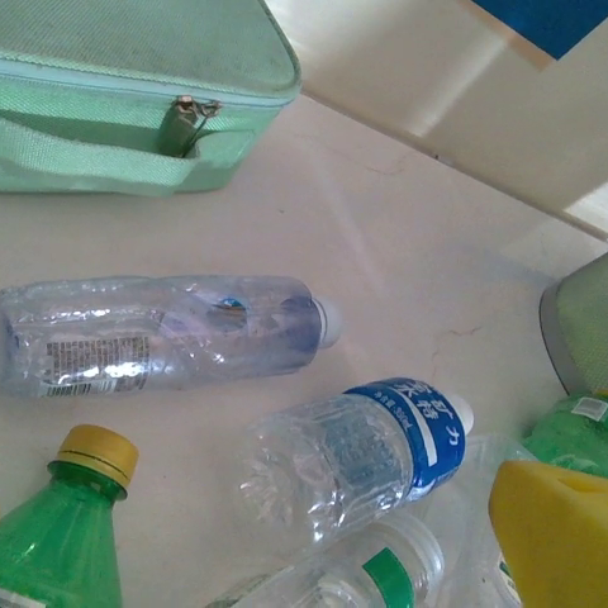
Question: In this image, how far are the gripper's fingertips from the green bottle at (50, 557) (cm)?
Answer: 9.5cm

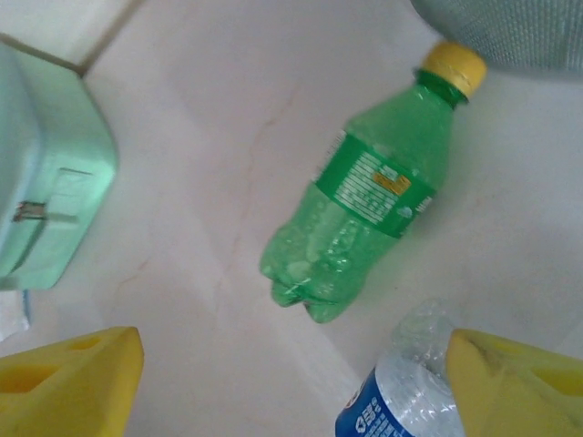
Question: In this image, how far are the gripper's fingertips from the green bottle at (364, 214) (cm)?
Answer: 9.4cm

